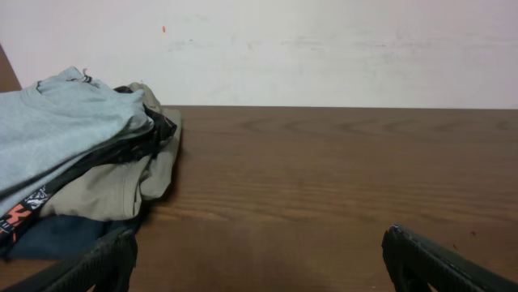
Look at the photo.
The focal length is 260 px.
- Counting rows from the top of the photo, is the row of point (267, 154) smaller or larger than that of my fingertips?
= smaller
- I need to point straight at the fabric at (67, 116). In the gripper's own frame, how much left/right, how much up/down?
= 21.4 centimetres left, 2.5 centimetres down
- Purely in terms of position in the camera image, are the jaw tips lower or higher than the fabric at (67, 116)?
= lower
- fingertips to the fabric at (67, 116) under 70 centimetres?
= yes
